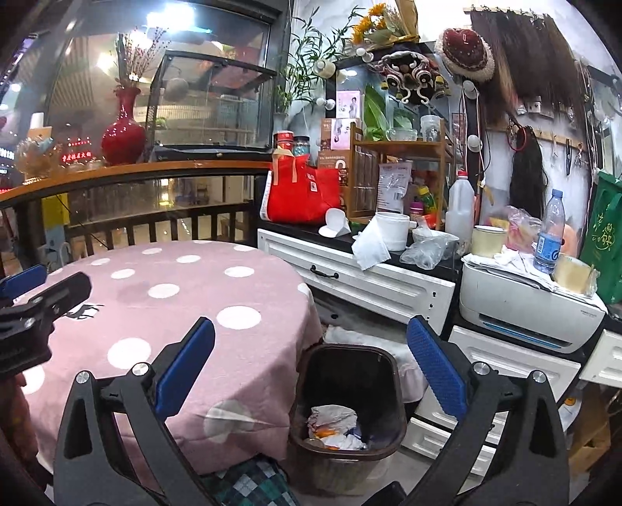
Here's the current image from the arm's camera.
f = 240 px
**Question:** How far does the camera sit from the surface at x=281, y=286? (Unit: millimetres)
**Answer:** 483 mm.

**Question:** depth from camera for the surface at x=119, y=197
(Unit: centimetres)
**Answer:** 102.1 cm.

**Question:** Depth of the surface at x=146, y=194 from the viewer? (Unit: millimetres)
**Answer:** 1135 mm.

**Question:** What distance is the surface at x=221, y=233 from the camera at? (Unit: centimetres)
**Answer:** 154.0 cm.

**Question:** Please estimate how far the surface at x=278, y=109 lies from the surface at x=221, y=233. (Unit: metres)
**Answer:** 0.885 m.

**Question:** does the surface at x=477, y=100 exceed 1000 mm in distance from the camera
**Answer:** No.

